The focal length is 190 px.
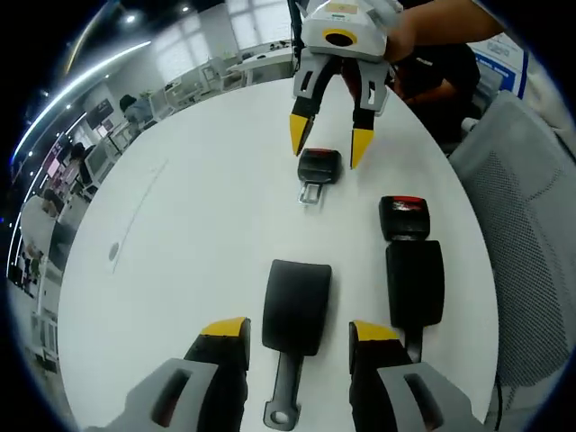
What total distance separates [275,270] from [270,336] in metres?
0.053

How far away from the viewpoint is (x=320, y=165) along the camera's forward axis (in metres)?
0.216

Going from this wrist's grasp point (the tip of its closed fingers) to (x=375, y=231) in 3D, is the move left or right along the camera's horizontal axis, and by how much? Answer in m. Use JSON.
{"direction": "right", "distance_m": 0.079}

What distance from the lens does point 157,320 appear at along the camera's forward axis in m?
0.158

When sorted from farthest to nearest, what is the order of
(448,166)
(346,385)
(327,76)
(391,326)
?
(448,166), (327,76), (391,326), (346,385)

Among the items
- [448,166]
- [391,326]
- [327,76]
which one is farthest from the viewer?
[448,166]

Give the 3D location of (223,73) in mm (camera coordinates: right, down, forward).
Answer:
(-1044, -2262, 1937)

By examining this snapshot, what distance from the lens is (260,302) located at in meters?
0.166

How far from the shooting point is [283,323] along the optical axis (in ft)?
0.428

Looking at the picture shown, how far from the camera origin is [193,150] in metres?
0.328

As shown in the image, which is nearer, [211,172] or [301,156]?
[301,156]

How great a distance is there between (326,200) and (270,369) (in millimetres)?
183

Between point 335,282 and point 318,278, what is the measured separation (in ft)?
0.099

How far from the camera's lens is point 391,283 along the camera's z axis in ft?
0.465

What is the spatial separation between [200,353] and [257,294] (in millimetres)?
108

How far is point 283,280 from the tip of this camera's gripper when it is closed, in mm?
35

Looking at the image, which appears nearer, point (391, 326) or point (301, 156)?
point (391, 326)

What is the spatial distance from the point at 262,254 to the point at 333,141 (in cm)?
20.0

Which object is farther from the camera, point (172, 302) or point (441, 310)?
point (172, 302)

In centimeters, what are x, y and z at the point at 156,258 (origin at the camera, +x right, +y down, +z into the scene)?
(-18.9, 4.0, 20.6)

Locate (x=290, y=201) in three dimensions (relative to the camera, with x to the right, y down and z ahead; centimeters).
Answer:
(-0.6, -3.2, 21.9)

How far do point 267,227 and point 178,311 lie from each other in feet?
0.457

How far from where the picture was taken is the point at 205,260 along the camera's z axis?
7.68 inches

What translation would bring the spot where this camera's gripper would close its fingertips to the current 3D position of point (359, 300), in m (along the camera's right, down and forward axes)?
(0.053, 0.004, 0.037)

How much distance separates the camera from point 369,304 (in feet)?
0.489

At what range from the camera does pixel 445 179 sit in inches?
8.08

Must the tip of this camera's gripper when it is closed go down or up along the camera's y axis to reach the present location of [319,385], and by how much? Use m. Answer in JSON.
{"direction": "down", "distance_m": 0.071}
